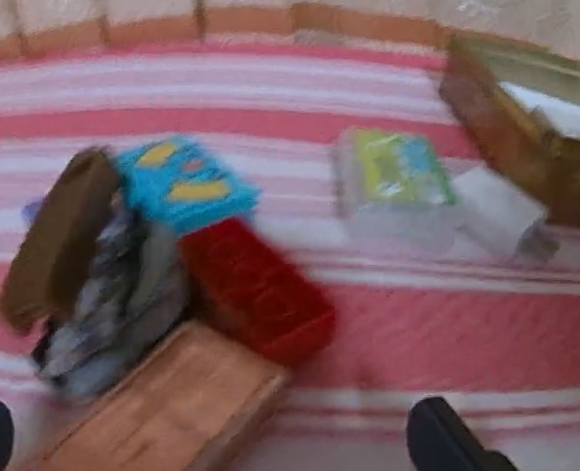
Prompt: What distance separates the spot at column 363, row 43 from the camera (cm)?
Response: 47.4 cm.

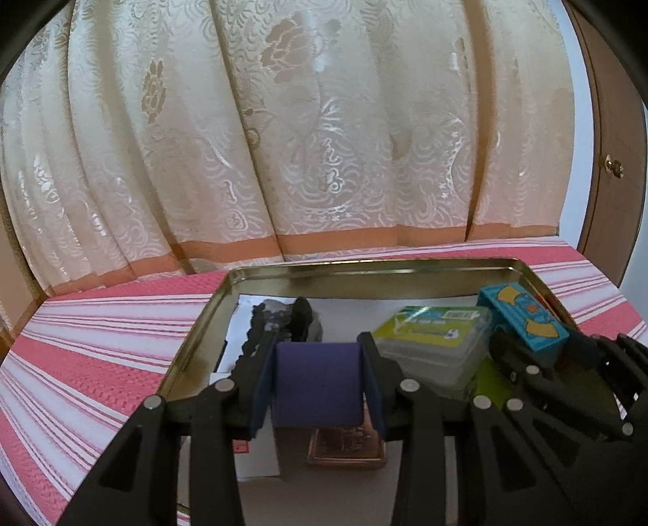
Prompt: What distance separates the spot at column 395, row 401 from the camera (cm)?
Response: 7.1 cm.

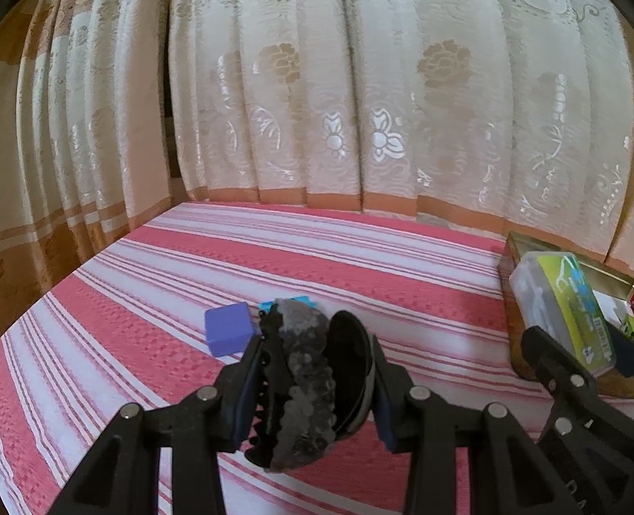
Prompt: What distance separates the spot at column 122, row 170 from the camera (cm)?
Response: 37.7 cm.

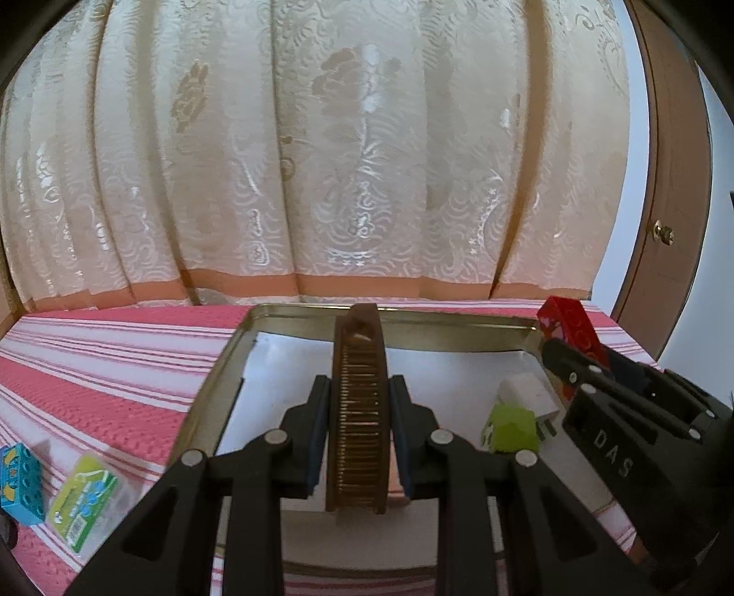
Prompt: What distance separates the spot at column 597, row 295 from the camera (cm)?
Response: 42.4 cm.

